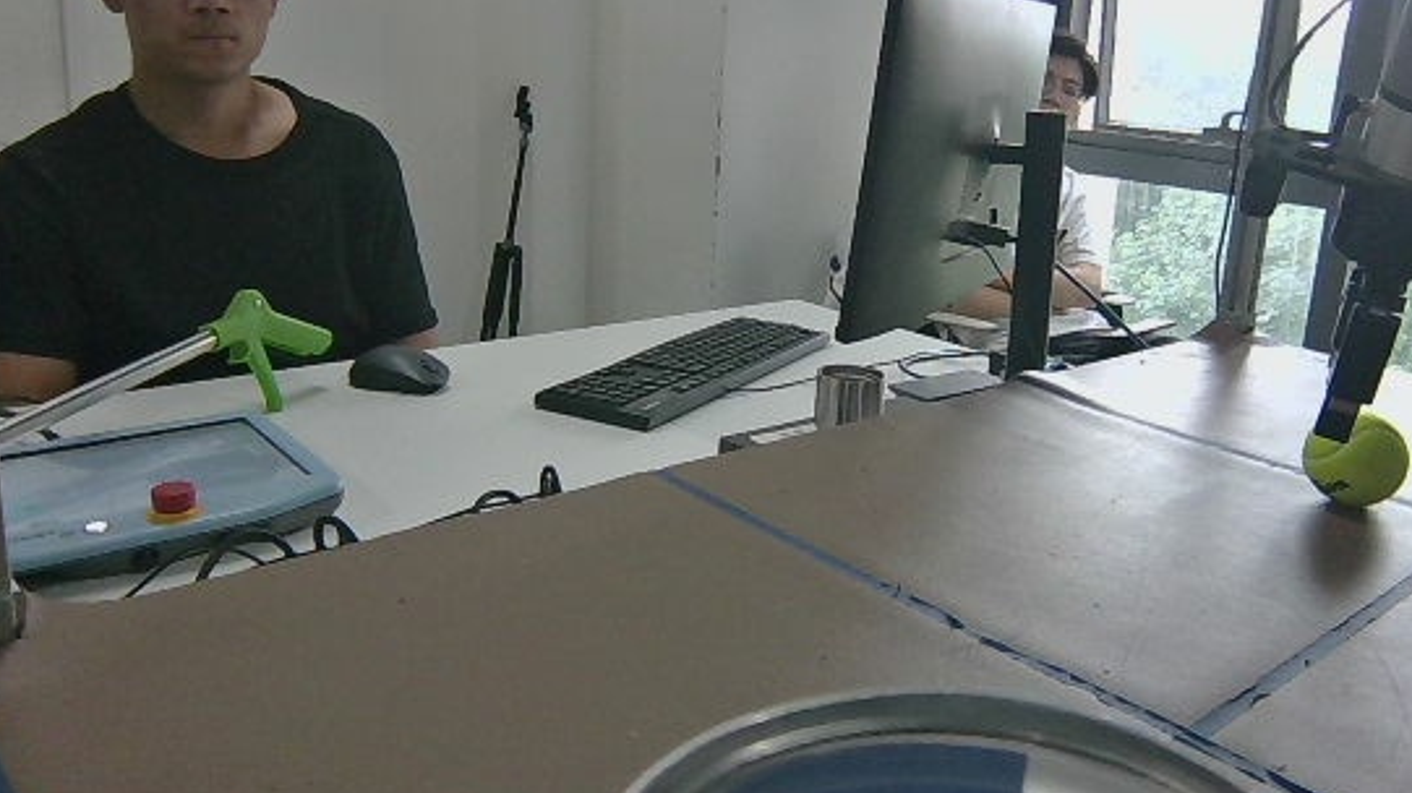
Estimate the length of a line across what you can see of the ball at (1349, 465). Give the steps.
Actual size ≈ 6.2 cm
Opposite edges: (1314, 482), (1401, 441)
Size in pixels = √((1401 − 1314)² + (482 − 441)²) = 96 px
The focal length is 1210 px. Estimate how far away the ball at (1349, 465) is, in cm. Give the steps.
Distance from the camera = focal length × actual size / size in pixels = 1210 × 6.2 / 96 = 78.1 cm
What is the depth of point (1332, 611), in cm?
68.1
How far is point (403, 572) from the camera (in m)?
0.652
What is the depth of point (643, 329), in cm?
157.9
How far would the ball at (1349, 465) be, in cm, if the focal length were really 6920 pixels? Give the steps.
Distance from the camera = focal length × actual size / size in pixels = 6920 × 6.2 / 96 = 446.9 cm
